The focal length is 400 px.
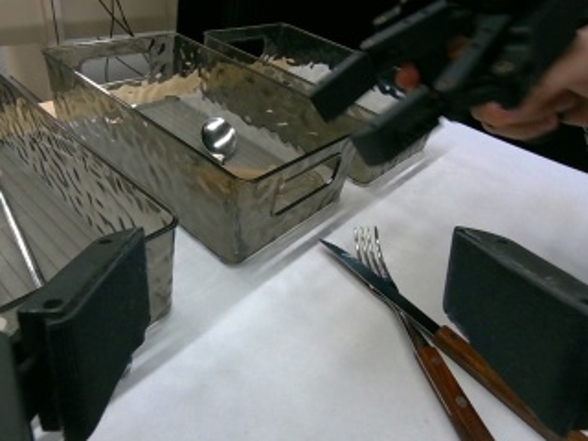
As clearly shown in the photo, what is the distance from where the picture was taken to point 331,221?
356 mm

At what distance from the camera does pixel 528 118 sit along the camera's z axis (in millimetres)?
229

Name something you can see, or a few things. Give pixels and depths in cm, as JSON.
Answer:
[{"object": "cutlery", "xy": [368, 276], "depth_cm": 30.2}]

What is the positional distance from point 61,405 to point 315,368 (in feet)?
0.630

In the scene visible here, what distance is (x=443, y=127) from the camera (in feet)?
1.885

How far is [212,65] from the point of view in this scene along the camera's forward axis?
1.432 feet

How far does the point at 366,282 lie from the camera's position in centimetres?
29.9

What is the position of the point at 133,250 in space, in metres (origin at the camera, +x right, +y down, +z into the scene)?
(-0.036, 0.007, 0.086)

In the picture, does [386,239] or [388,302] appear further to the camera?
[386,239]

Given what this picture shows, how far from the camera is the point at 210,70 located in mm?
444

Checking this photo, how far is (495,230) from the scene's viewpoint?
0.396m

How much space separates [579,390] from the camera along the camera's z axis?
6.6 centimetres

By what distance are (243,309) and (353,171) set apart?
0.205 metres

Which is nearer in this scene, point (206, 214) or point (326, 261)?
point (206, 214)

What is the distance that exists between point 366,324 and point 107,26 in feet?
4.930

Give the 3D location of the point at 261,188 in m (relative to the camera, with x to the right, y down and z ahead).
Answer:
(-0.021, -0.021, 0.256)

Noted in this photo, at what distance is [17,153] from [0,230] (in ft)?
0.325

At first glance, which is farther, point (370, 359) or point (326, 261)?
point (326, 261)
